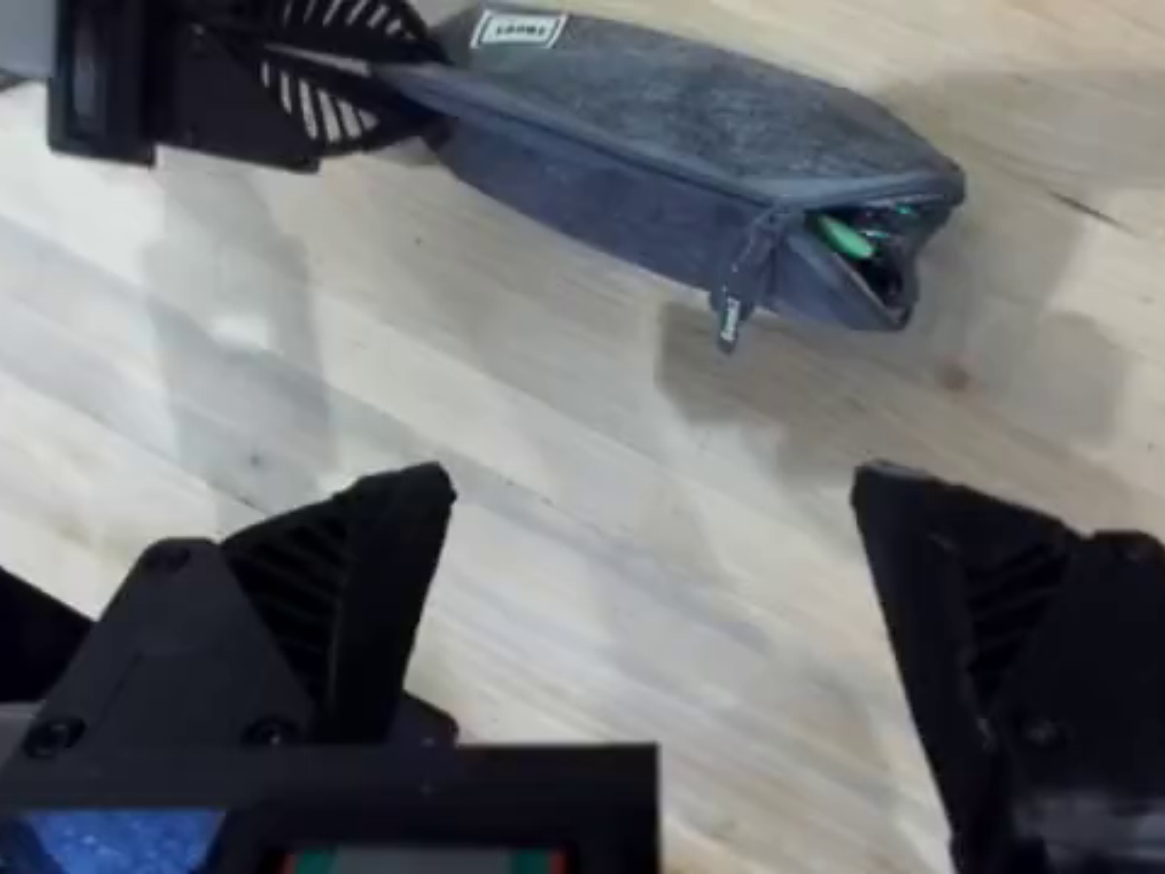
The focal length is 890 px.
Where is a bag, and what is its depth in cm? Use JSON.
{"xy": [707, 161], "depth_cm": 31.2}
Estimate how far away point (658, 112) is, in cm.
31.7
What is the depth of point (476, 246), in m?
0.43
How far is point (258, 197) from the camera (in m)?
0.46
